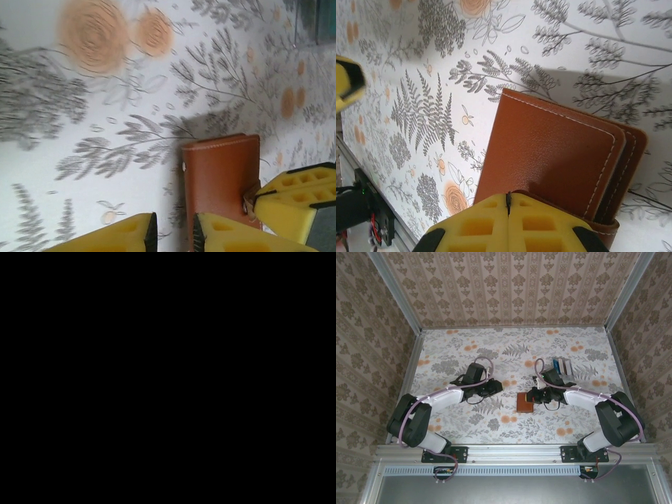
Still short of the card holder seen at (219, 169) after the jaws advance 4.2 centimetres straight ahead? Write 1 for yes and 0 for no. Answer: 1
pointing line of jaws within 3.9 centimetres of the card holder seen at (219, 169)
Write 1 for yes and 0 for no. Answer: 0
